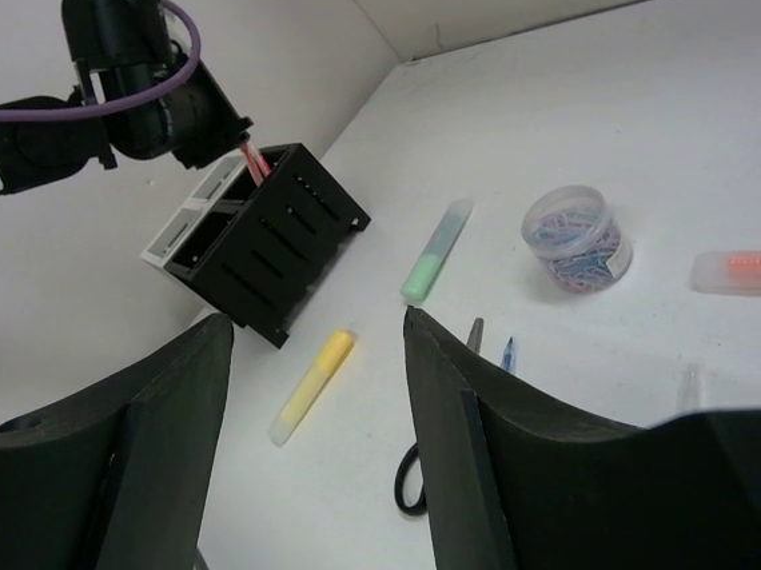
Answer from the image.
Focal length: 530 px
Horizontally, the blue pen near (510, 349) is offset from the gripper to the right.
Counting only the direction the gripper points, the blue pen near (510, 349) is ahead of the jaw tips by 0.11 meters.
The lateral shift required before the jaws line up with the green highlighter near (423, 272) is 0.09 meters to the right.
